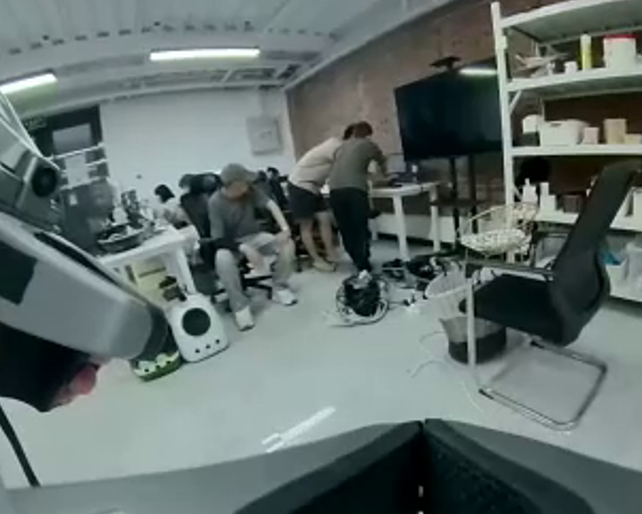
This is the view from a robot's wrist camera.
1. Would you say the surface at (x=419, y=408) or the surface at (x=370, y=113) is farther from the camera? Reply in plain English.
Between the surface at (x=419, y=408) and the surface at (x=370, y=113), the greater distance from the camera belongs to the surface at (x=370, y=113).
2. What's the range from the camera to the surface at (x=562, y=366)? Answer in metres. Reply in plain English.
The surface at (x=562, y=366) has a depth from the camera of 1.33 m.
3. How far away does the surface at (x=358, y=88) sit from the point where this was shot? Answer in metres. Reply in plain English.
The surface at (x=358, y=88) is at a depth of 4.27 m.
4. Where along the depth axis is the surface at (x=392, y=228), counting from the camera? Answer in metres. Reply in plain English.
The scene depth at the surface at (x=392, y=228) is 4.45 m.
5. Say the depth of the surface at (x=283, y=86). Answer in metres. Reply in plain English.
The range from the camera to the surface at (x=283, y=86) is 5.96 m.
